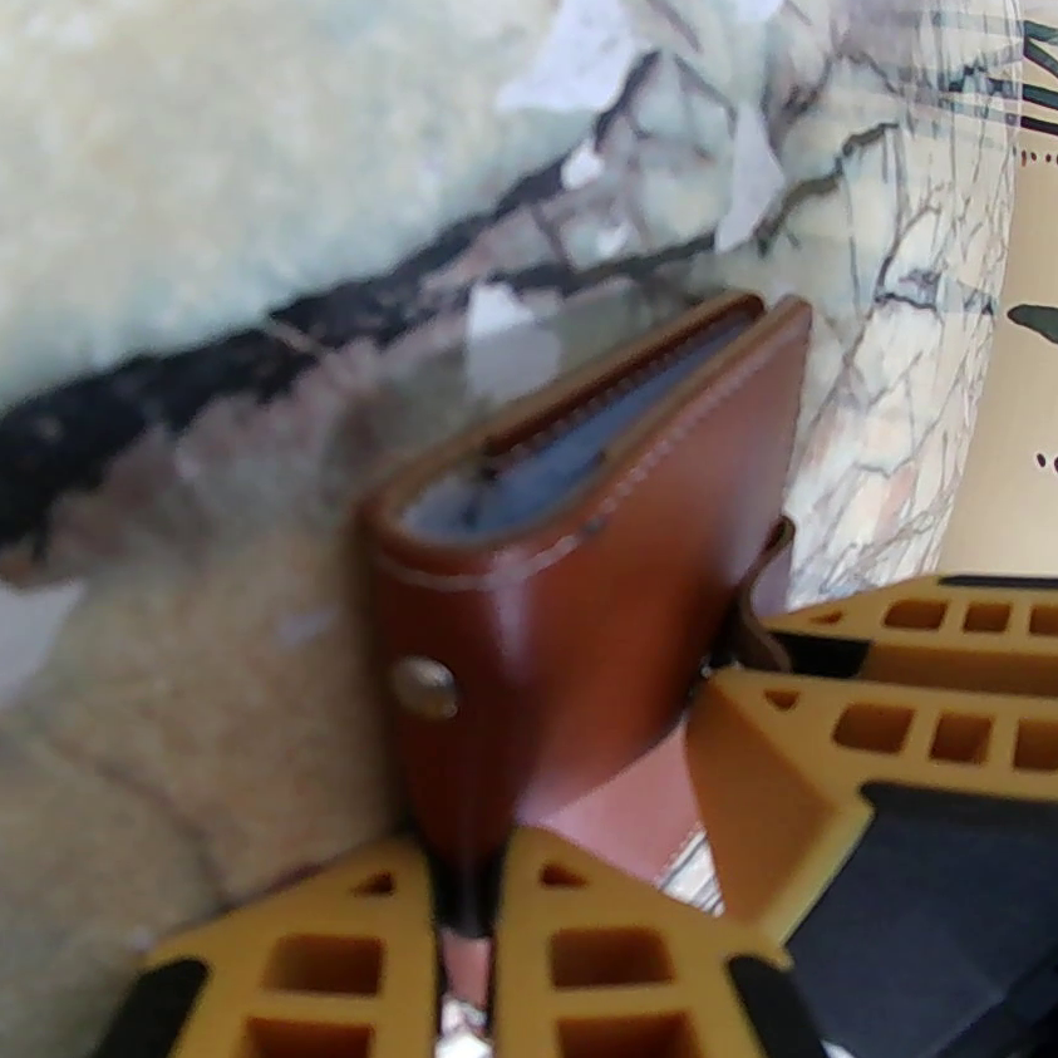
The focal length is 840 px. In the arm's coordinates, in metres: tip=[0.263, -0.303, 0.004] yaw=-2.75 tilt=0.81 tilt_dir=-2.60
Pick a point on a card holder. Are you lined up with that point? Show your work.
Card holder: pixel (600, 549)
Going straight down, the gripper lands at: (416, 835)
Gap right in the image: about 0.006 m
Gap up in the image: about 0.042 m
Image right, in the arm's axes = (cos(yaw), sin(yaw)) = (cos(-2.75), sin(-2.75)) = (-0.924, -0.382)
Image up, in the arm's axes = (-sin(yaw), cos(yaw)) = (0.382, -0.924)
Move = gap right * image right + gap up * image up = 0.006 * (-0.924, -0.382) + 0.042 * (0.382, -0.924) = (0.011, -0.041) m
Target = tip + move = (0.263, -0.303) + (0.011, -0.041) = (0.274, -0.344) m
Distance to move = sqrt(0.011^2 + (-0.041)^2) = 0.042 m
Lined up (within 0.02 m)? 0.042 >= 0.02, so no
